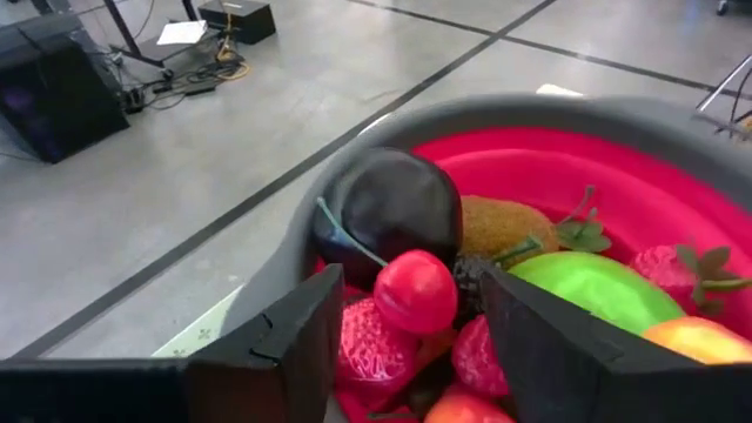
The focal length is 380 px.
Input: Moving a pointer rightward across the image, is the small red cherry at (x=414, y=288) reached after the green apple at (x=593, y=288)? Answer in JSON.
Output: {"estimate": "no"}
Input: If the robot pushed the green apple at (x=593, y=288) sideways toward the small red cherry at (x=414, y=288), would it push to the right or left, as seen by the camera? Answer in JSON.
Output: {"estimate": "left"}
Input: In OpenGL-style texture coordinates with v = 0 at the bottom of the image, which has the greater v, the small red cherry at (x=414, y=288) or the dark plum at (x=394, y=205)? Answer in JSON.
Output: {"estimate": "the dark plum"}
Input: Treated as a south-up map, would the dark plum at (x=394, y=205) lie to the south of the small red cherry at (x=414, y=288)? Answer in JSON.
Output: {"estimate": "yes"}
